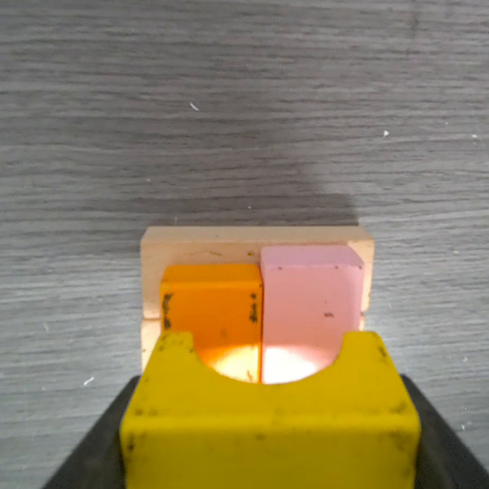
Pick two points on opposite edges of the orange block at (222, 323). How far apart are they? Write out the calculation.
True size: about 2.8 cm
Edges: (162, 323), (261, 323)
Apparent size = 261 - 162 = 99 px
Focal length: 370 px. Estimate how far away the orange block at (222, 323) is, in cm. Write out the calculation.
Distance from the camera = focal length * true size / apparent size = 370 * 2.8 / 99 = 10.5 cm
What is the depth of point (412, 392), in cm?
8.4
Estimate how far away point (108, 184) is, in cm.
12.1
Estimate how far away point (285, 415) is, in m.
0.07
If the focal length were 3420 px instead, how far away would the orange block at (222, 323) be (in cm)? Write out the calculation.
Distance from the camera = focal length * true size / apparent size = 3420 * 2.8 / 99 = 96.7 cm
